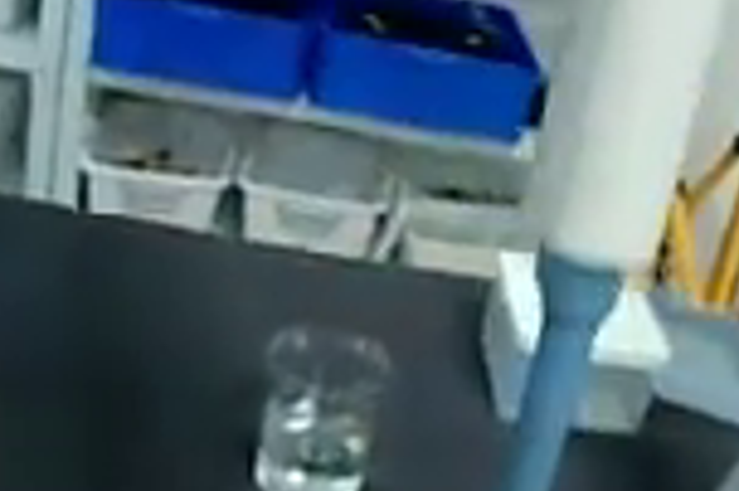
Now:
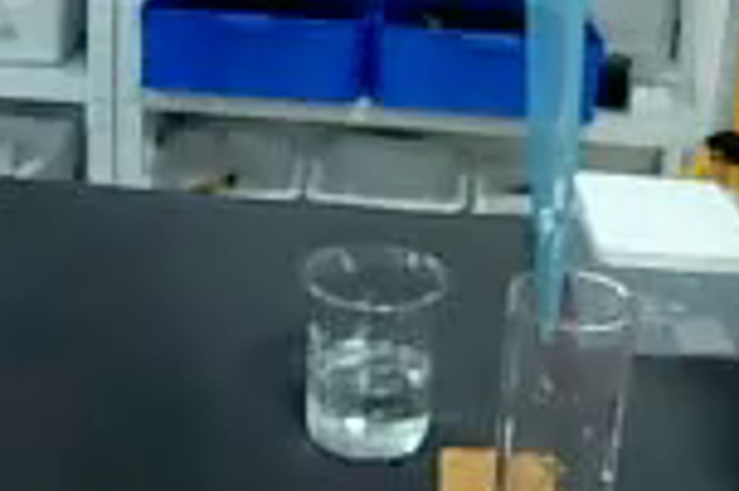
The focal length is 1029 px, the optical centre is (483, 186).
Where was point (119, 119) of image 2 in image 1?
[63, 91]
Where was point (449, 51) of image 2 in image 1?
[389, 60]
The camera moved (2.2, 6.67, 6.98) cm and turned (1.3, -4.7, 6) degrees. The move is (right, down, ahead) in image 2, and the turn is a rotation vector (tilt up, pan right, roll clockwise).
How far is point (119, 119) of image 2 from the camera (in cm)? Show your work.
Same point in image 1: (63, 91)
Lens distortion: too large to triangulate
Estimated depth ≈ 188.6 cm
